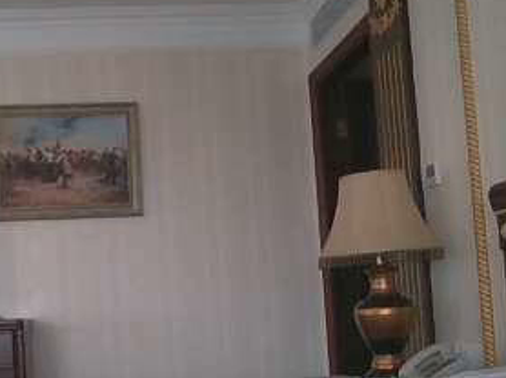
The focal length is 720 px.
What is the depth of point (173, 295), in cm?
377.9
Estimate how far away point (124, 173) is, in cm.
379.5
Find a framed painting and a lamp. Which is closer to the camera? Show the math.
Framed painting: at (62, 162), depth ≈ 376.7 cm
Lamp: at (379, 222), depth ≈ 242.0 cm
Depths: 242.0 < 376.7
Answer: lamp
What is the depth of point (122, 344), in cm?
373.9
